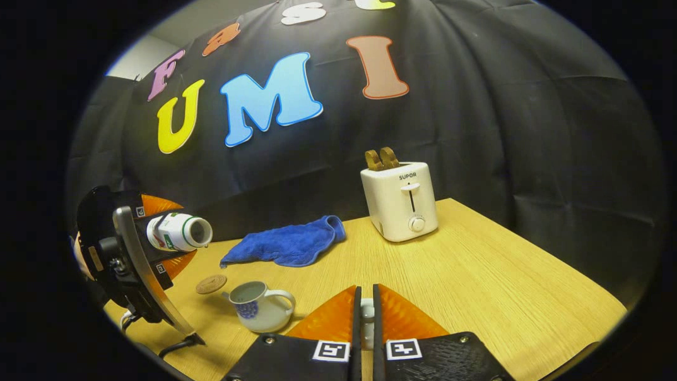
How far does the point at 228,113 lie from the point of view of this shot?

About 61.8 centimetres.

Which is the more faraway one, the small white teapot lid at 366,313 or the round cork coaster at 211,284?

The round cork coaster.

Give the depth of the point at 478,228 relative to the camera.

About 32.8 centimetres.

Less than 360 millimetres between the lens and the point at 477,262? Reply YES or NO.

YES.

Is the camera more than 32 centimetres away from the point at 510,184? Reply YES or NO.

YES.

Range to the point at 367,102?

About 59.3 centimetres.

